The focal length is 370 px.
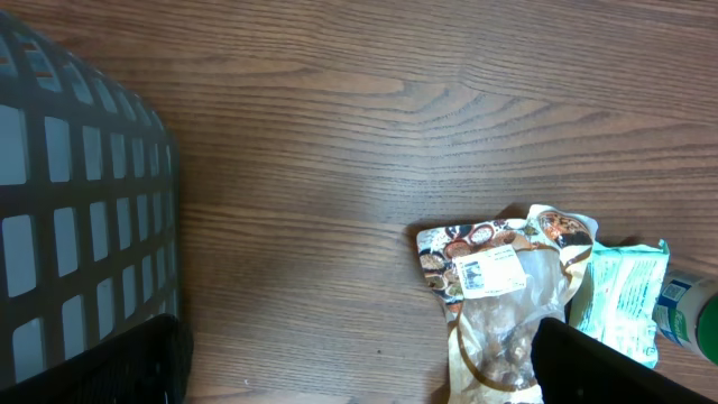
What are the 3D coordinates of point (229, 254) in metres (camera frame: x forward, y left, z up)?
(0.315, 0.114, -0.044)

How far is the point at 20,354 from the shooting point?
0.123 m

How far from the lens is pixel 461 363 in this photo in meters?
0.327

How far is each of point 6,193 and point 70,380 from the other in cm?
9.4

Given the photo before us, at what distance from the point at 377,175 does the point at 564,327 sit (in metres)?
0.240

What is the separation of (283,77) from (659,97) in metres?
0.335

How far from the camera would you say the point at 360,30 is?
11.98 inches

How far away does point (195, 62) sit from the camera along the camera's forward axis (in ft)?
0.980

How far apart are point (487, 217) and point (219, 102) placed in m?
0.251

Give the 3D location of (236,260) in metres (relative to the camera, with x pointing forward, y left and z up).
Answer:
(0.316, 0.108, -0.050)

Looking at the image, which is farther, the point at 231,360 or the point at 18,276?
the point at 231,360

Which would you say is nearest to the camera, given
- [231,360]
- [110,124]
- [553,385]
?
[553,385]

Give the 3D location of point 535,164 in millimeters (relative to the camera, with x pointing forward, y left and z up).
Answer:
(324, -156, 35)

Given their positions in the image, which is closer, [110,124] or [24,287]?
[24,287]

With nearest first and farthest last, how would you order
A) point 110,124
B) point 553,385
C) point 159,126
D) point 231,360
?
point 553,385 < point 110,124 < point 159,126 < point 231,360

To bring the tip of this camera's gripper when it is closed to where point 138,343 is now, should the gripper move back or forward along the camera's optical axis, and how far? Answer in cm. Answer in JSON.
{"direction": "back", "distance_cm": 1.7}

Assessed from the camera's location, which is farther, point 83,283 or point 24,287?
point 83,283

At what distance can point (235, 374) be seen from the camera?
32.5cm

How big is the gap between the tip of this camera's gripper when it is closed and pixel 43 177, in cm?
13.2

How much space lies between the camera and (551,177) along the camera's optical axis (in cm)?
32.6

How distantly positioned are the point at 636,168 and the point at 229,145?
36.4 centimetres

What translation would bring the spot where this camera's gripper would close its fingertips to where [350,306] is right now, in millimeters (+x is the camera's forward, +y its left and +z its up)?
(230, 8, -59)

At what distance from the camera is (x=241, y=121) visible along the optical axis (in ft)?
1.002

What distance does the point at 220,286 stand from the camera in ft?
1.040

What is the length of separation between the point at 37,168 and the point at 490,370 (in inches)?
13.08

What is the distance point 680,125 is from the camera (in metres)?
0.329

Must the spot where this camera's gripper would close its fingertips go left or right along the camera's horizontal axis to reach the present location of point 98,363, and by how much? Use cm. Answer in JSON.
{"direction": "left", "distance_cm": 4.8}
